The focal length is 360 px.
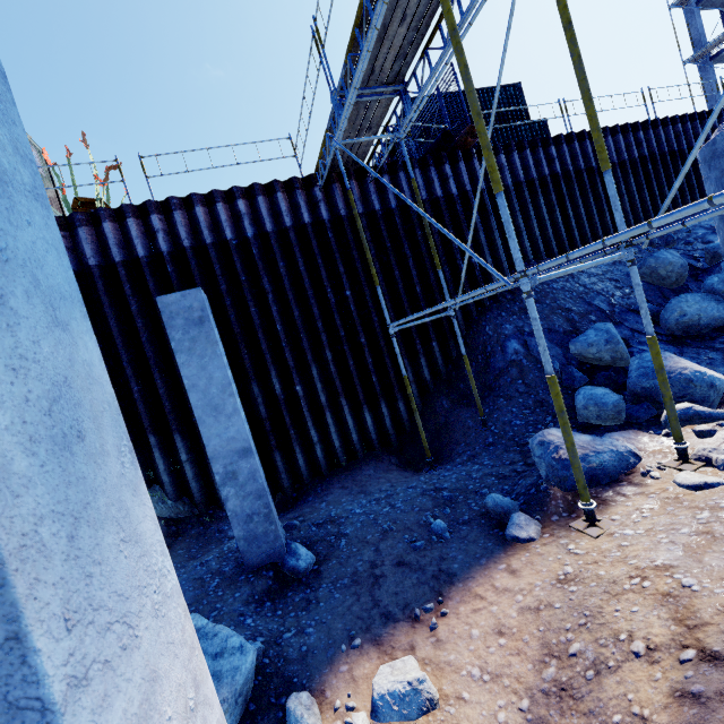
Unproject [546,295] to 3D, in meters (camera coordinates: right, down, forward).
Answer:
(5.29, -1.89, 10.36)

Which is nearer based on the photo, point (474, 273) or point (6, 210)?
point (6, 210)

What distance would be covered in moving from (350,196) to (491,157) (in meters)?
4.30

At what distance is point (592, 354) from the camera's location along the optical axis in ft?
25.5

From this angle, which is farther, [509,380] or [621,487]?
[509,380]

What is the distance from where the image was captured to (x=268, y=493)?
18.5 ft

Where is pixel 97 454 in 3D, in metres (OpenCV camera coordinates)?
(-0.65, 0.23, 0.88)

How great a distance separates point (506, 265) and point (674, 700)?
34.7 ft

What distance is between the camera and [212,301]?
881 centimetres

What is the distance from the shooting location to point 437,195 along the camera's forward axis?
34.4 feet

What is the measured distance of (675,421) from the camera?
4.21 m

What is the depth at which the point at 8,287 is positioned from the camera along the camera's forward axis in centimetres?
74

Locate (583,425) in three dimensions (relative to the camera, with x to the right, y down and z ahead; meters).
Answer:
(4.13, 1.19, 6.77)

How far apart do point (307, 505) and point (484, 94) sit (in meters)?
19.5

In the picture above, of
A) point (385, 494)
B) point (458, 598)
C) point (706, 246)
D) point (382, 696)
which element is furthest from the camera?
point (706, 246)

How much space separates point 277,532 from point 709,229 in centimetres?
1552

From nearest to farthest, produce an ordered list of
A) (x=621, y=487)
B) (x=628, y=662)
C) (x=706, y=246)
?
1. (x=628, y=662)
2. (x=621, y=487)
3. (x=706, y=246)

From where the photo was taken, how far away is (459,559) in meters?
4.47

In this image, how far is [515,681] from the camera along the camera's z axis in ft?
9.32

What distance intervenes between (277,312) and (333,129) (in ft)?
13.8

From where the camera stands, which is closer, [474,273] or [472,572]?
[472,572]

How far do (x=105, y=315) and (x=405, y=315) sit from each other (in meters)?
7.25

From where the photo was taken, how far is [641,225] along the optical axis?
2551mm
